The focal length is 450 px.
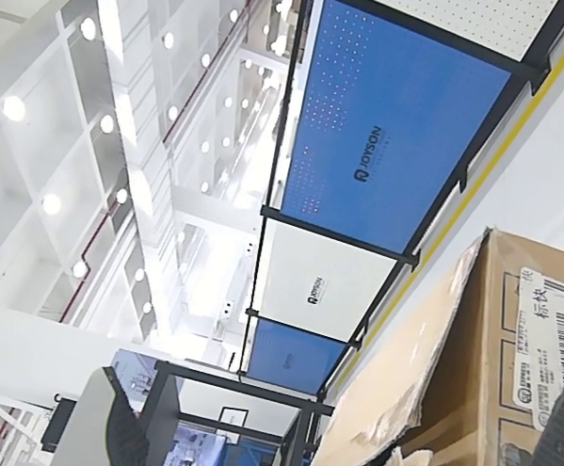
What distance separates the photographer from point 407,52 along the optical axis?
226.4 cm

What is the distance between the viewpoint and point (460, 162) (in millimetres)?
2603

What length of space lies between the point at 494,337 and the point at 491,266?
38 millimetres

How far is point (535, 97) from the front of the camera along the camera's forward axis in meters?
2.158

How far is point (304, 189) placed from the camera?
2.991 m

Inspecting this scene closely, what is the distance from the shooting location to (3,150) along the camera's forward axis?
5.392 meters

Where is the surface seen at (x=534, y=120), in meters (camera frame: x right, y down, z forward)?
(1.129, -0.507, 2.078)

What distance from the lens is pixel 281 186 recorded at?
3.031 meters

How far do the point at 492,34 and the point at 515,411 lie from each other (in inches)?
90.79

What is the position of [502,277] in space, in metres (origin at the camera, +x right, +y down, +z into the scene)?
(0.101, 0.023, 0.205)

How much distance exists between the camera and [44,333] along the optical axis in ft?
13.805

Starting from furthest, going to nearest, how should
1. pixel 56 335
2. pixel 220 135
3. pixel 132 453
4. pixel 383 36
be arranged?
pixel 220 135, pixel 56 335, pixel 383 36, pixel 132 453

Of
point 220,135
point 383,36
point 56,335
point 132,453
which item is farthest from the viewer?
point 220,135

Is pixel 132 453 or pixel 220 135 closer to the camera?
pixel 132 453

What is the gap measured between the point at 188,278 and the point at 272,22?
14.136 feet

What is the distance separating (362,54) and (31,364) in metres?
3.644

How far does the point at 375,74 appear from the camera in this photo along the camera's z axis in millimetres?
2385

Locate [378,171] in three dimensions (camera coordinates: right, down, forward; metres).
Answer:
(0.522, -0.315, 2.777)

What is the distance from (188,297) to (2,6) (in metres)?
3.823

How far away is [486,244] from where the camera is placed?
0.723 ft

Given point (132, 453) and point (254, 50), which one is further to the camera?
point (254, 50)

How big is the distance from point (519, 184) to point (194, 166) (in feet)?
19.646

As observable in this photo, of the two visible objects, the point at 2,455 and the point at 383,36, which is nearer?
the point at 383,36
